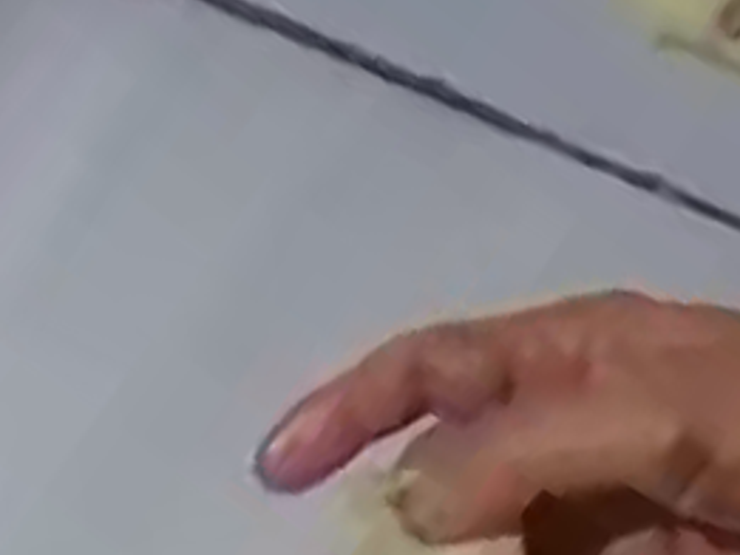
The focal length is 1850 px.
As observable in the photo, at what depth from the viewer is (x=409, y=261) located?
55.2 centimetres

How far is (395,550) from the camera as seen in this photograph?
38.6cm

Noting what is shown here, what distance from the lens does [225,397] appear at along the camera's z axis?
57.3cm

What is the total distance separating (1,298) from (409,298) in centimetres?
12.7

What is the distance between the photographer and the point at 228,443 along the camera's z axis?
573 millimetres

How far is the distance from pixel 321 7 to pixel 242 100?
0.037 m

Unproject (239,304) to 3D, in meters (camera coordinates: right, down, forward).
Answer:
(-0.040, 0.008, 0.568)

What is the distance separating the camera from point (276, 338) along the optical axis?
1.860ft

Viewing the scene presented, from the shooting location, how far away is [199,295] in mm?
569

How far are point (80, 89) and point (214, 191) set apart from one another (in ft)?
0.166

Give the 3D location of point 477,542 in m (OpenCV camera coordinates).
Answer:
(0.023, 0.056, 0.385)

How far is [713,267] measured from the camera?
20.50 inches

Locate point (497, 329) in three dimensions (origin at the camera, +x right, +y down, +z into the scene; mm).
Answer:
(29, 12, 412)

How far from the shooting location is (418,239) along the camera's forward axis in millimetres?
549

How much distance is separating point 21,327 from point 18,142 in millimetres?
57

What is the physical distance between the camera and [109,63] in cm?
55.7
